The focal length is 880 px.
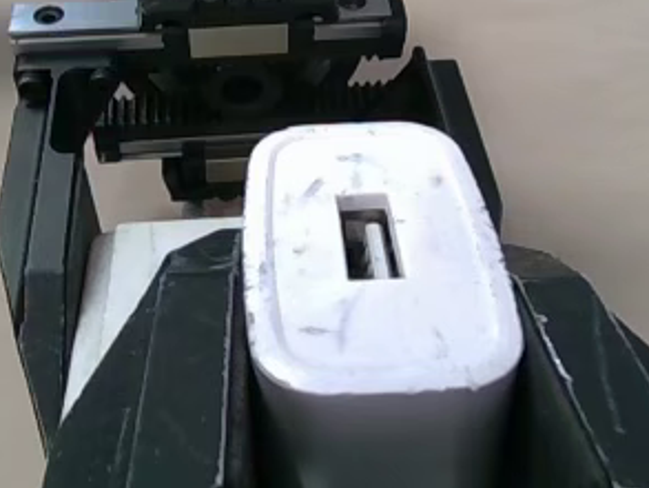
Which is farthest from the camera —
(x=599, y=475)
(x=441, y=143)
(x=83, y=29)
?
(x=83, y=29)

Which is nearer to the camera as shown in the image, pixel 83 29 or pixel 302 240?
pixel 302 240

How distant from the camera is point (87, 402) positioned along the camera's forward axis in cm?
6.4

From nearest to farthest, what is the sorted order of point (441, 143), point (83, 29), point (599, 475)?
point (599, 475)
point (441, 143)
point (83, 29)

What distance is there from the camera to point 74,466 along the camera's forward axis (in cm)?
6.0

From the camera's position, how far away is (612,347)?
2.76 inches

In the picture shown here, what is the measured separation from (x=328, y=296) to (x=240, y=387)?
0.039ft

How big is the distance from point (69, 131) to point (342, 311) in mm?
100

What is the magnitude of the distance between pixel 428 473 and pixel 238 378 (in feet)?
0.061

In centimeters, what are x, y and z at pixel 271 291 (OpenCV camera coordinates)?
(-0.4, 0.4, 7.4)

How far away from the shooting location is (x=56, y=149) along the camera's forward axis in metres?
0.151

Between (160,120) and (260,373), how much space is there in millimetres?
117

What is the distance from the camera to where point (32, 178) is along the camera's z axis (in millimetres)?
146

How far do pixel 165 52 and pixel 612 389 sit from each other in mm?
118

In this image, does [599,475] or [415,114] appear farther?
[415,114]

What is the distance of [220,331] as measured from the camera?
7.1cm

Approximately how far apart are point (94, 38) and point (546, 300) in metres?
0.110

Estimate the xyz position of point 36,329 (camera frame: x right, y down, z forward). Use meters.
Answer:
(-0.044, 0.013, 0.133)

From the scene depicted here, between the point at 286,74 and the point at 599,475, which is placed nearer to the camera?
the point at 599,475

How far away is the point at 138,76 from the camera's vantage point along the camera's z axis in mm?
167

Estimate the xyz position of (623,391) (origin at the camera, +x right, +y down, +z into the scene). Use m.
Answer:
(0.022, 0.011, 0.066)

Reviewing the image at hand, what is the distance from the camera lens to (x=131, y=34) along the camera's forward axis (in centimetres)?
15.8

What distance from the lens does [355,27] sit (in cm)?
16.4
